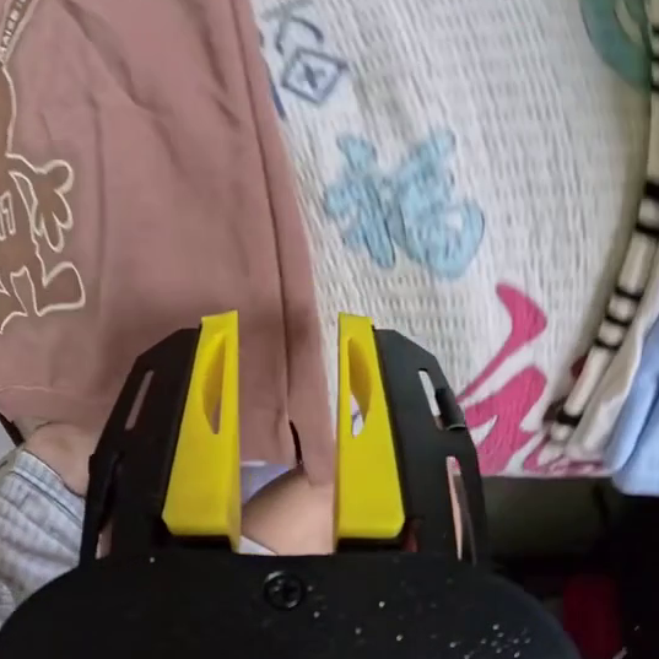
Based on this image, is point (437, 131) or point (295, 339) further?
point (295, 339)

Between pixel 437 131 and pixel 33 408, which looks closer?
pixel 437 131

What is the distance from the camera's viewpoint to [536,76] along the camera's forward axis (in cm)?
15.5

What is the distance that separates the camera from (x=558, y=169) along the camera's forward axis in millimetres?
177

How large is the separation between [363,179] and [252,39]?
0.401ft

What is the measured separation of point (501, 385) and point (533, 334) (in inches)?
1.78

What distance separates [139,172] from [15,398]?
529 mm

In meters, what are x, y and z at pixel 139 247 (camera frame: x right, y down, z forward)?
(-0.157, -0.069, 0.258)

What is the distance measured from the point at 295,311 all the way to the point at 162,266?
0.385 ft

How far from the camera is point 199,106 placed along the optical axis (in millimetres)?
200

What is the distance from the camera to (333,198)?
220mm

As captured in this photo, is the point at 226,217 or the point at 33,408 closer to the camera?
the point at 226,217

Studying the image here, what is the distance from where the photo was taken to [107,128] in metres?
0.22

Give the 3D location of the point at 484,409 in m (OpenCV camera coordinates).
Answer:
(0.121, 0.061, 0.256)

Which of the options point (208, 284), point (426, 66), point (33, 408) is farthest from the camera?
point (33, 408)

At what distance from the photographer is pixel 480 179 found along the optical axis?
19.4 cm

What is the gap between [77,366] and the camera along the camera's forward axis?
35.1cm

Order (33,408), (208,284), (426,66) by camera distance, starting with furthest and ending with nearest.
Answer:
(33,408) → (208,284) → (426,66)

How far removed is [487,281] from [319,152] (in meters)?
0.14

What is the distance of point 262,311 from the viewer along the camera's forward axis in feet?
0.84

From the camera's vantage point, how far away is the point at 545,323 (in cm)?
22.1

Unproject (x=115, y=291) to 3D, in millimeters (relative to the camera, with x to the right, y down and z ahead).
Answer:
(-195, -35, 282)

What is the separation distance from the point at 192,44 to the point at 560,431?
393 millimetres
